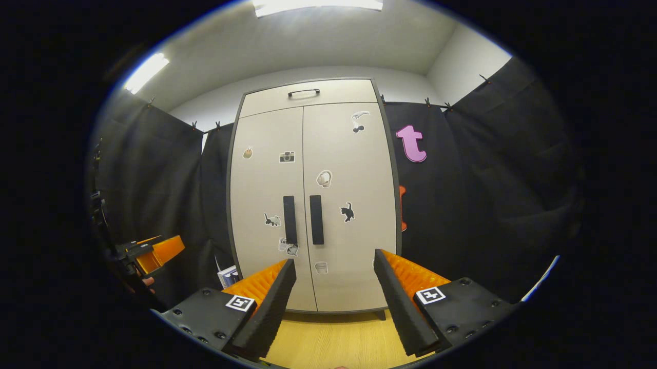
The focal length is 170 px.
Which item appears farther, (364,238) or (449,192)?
(449,192)

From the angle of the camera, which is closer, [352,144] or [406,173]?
[352,144]

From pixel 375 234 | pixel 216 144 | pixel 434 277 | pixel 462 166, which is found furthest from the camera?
pixel 216 144

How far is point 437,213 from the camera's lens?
78.4 cm

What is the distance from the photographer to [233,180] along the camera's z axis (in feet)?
1.591

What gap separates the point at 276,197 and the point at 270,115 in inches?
12.72

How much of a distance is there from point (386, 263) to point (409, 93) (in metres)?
1.872

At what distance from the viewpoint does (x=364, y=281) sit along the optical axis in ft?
1.402

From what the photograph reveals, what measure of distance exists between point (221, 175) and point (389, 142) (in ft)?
3.494

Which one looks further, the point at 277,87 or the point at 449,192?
the point at 449,192

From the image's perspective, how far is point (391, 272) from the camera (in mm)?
106

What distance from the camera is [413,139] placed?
0.840 meters

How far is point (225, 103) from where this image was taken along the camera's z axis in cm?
140.8

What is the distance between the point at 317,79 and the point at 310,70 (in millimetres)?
1475

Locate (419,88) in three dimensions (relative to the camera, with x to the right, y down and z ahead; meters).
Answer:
(1.008, -1.273, 1.323)

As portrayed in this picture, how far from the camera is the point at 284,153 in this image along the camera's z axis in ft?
1.568

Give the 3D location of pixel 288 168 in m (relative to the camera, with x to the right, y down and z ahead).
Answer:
(-0.120, -0.067, 0.472)

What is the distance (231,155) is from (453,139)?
3.753 ft

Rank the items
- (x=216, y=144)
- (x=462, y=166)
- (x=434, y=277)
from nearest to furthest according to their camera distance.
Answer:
(x=434, y=277) → (x=462, y=166) → (x=216, y=144)

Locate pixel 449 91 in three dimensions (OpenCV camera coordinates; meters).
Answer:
(1.358, -1.244, 1.153)

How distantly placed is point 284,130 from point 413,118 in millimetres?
824

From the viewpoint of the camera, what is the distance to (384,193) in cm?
44.1

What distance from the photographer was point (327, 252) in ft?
1.455
